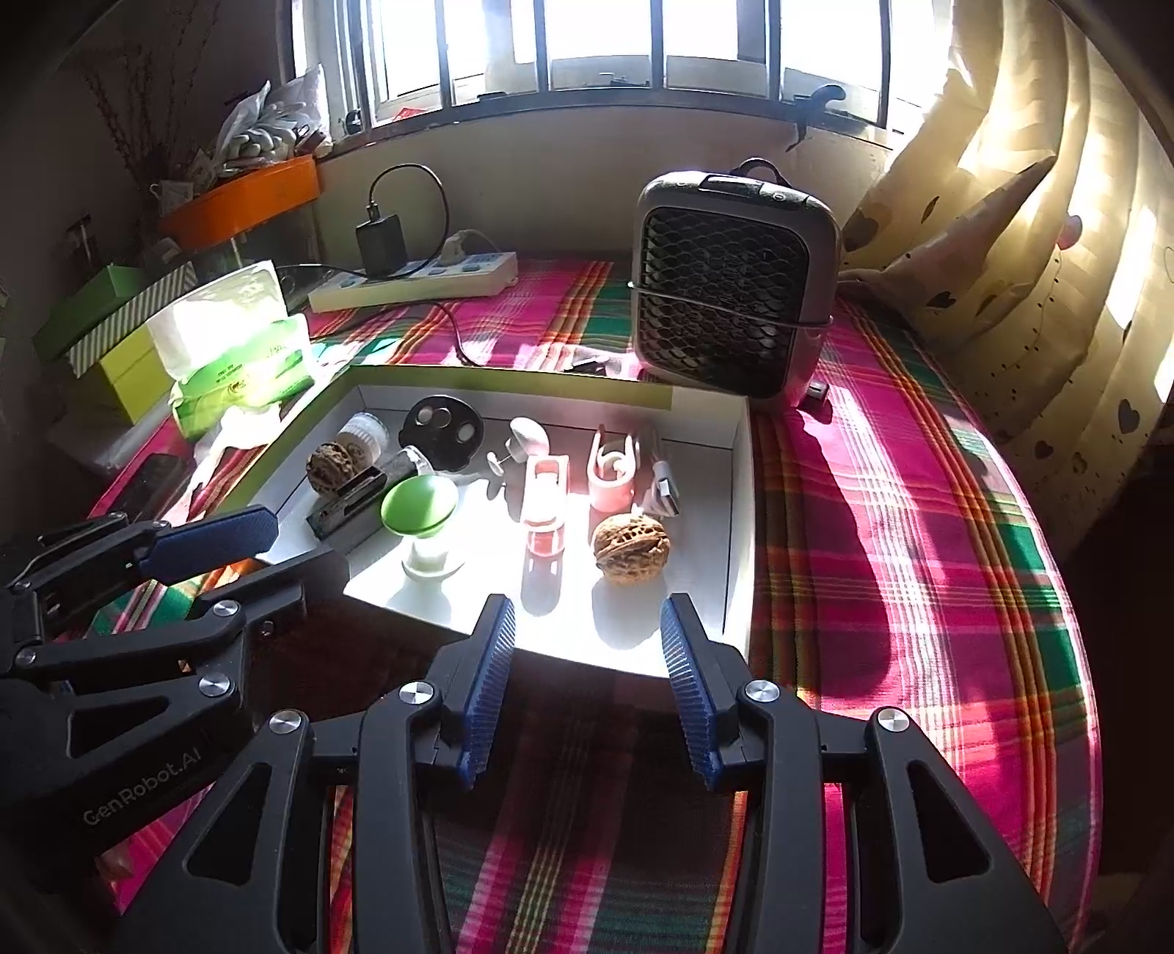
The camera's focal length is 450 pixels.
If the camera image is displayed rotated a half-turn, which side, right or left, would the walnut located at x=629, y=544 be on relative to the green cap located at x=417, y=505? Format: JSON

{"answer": "left"}

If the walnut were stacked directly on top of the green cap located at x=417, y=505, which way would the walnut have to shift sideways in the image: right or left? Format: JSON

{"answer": "left"}

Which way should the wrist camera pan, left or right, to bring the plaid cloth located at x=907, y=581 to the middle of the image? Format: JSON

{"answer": "right"}

